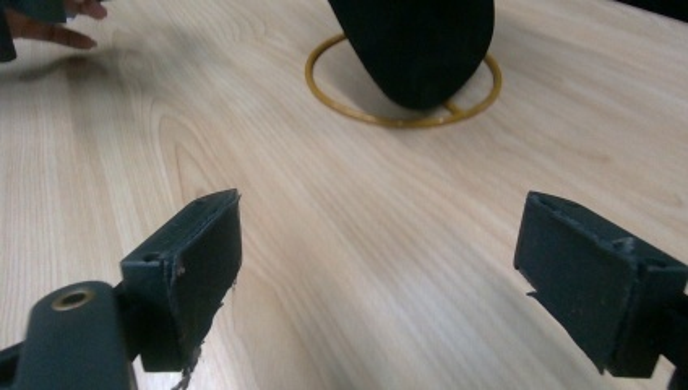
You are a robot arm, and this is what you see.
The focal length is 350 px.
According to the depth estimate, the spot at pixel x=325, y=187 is 0.21 meters from the camera.
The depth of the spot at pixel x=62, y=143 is 0.24 meters.
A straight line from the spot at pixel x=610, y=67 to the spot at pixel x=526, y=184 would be 0.18 meters long.
